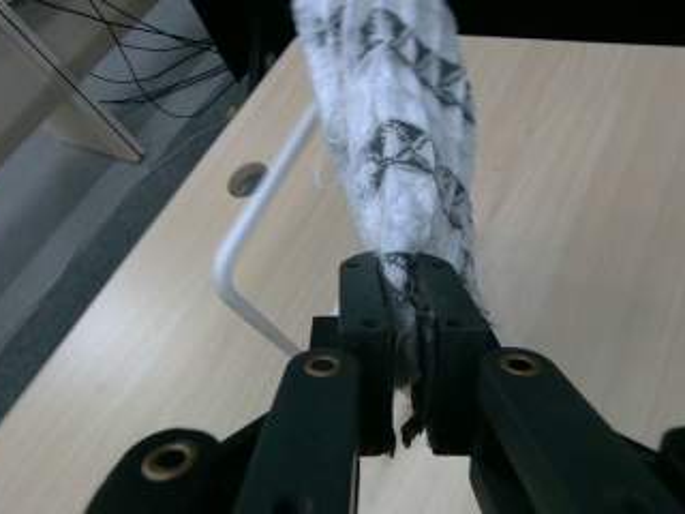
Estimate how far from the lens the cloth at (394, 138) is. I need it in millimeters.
It's about 118 millimeters away.

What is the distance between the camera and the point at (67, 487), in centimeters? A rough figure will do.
39 centimeters from the camera.

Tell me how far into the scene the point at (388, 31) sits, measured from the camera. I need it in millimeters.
Maybe 127 millimeters.

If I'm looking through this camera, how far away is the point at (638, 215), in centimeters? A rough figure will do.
About 35 centimeters from the camera.

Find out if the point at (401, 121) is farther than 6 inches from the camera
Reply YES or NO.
NO

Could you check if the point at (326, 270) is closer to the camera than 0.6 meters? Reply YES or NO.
YES

